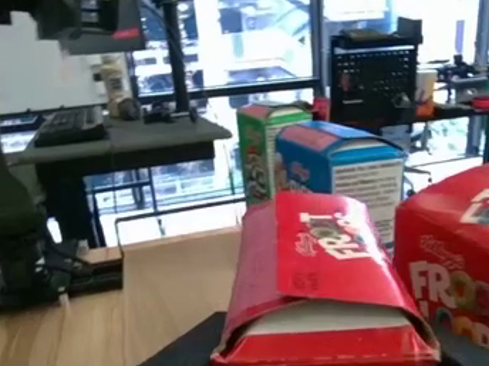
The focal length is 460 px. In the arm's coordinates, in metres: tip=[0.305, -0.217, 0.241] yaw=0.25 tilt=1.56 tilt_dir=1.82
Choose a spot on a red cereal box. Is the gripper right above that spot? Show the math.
Red cereal box: at (323, 335)
Spot straight below the gripper: (321, 328)
Offset right in the picture ≈ -0.001 m
Offset up in the picture ≈ -0.024 m
Picture right, in the arm's axes = (cos(yaw), sin(yaw)) = (cos(0.25), sin(0.25)) = (0.969, 0.247)
Picture up, in the arm's axes = (-sin(yaw), cos(yaw)) = (-0.247, 0.969)
Move = offset right × picture right + offset up × picture up = -0.001 × (0.969, 0.247) + (-0.024) × (-0.247, 0.969) = (0.005, -0.024) m
Goal = tip + move = (0.305, -0.217) + (0.005, -0.024) = (0.310, -0.241) m
Distance to move = √(0.005² + (-0.024)²) = 0.025 m
Lined up (within 0.02 m)? 0.025 ≥ 0.02, so no
